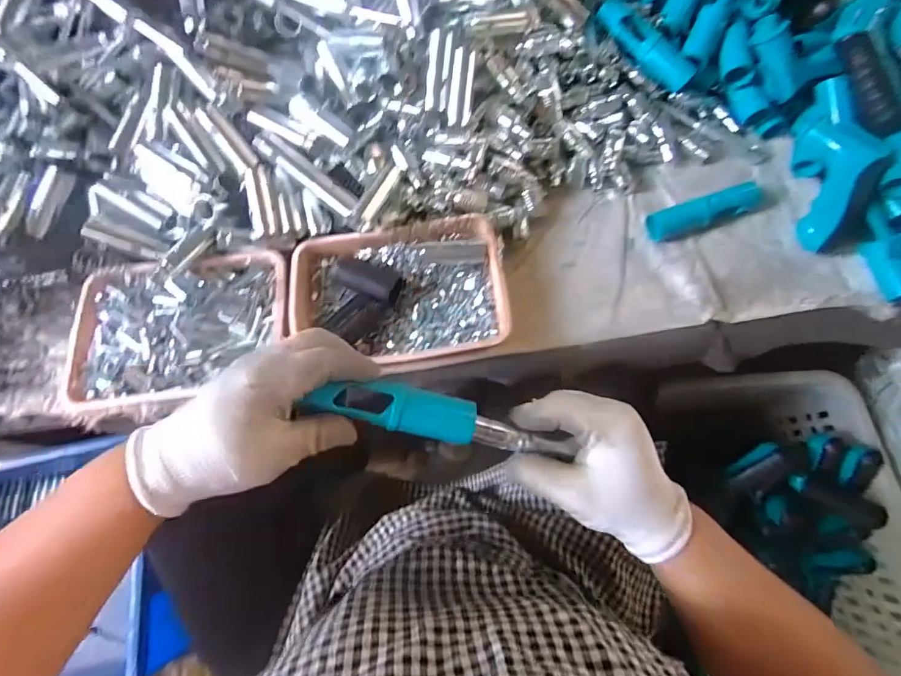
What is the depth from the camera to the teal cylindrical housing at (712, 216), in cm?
48.8
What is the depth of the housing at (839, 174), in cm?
47.8
